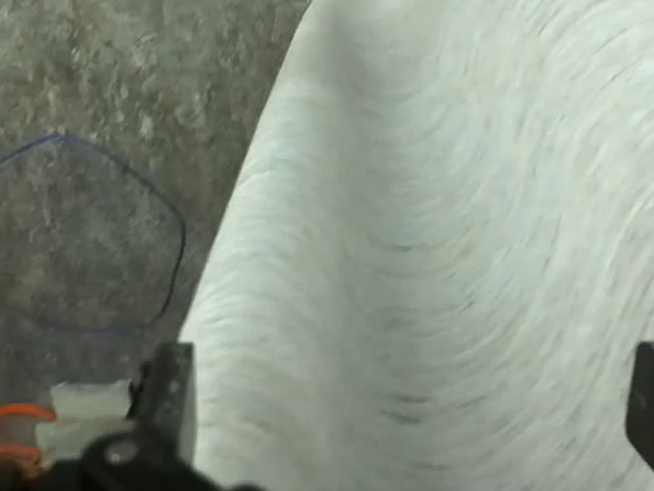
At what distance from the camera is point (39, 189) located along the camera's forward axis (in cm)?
176.3

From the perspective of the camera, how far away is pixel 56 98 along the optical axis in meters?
1.663

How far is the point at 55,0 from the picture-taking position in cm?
157.2

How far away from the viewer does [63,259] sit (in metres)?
1.844

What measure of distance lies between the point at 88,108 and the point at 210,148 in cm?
27.0

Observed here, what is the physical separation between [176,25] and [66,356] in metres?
0.889

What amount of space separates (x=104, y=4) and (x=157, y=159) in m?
0.330

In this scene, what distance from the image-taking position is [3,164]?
5.707 ft

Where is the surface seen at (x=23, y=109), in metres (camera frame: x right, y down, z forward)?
(-0.647, -0.291, 1.677)

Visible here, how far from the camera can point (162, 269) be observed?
6.046 feet

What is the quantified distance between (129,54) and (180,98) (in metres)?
0.135

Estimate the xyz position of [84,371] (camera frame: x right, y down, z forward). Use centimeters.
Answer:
(-61.7, 32.0, 199.5)

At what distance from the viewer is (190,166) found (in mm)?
1718

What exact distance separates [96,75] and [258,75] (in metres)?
0.339

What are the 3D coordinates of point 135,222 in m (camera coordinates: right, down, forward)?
(-0.431, -0.051, 1.787)

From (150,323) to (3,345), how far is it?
400 mm

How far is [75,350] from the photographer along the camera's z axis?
6.457 ft

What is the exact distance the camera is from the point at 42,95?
1.663 m
